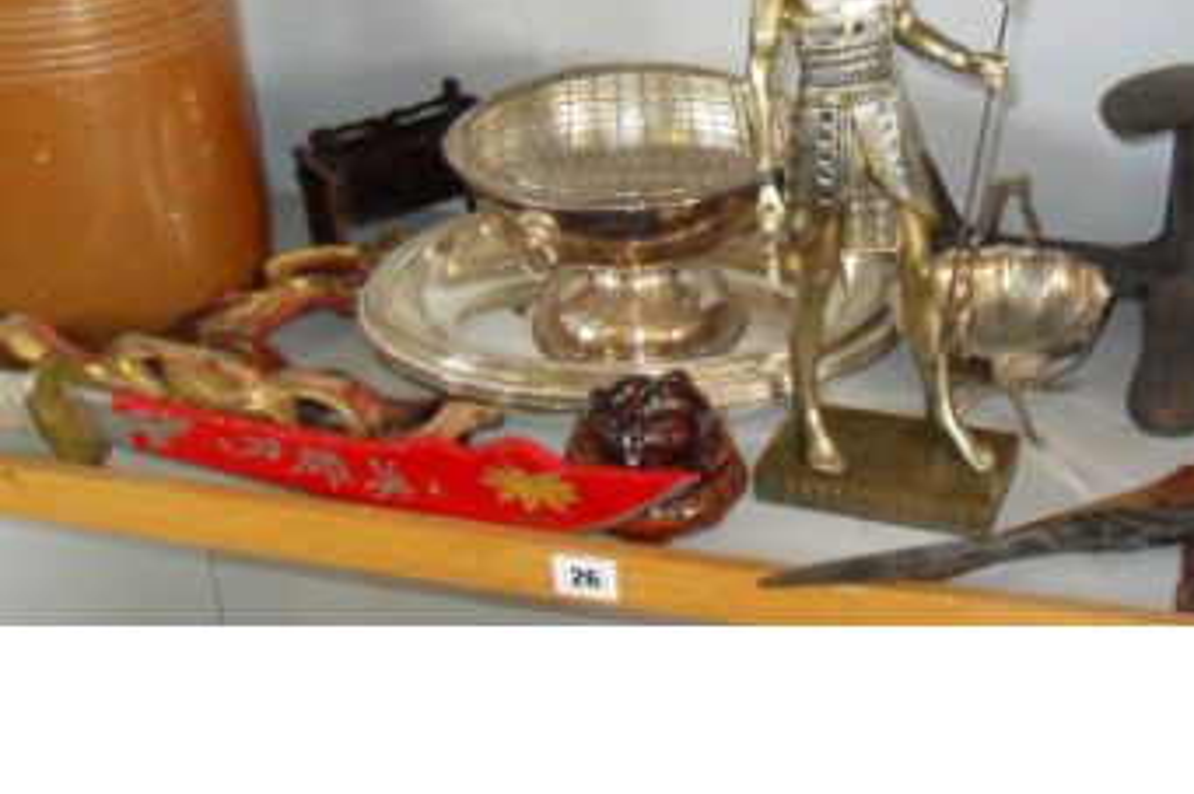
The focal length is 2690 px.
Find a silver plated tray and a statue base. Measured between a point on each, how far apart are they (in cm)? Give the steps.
Silver plated tray: at (498, 358), depth ~ 155.6 cm
Statue base: at (891, 473), depth ~ 144.8 cm
Gap in the image plane ~ 23.1 cm
Depth gap = 155.6 - 144.8 = 10.8 cm
Straight-line distance = sqrt(gap in the image plane**2 + depth gap**2) = sqrt(23.1**2 + 10.8**2) = 25.5 cm
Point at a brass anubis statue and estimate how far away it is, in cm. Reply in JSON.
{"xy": [849, 99], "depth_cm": 138.5}
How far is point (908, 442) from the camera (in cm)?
147.6
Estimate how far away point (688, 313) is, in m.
1.58
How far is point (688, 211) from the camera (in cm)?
150.5
